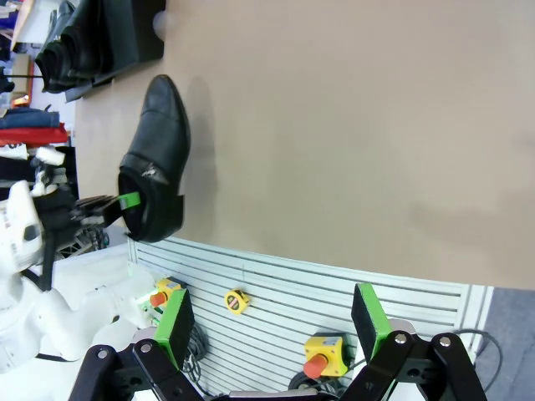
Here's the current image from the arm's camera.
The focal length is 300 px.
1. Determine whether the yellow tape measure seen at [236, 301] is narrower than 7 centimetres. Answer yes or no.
Yes.
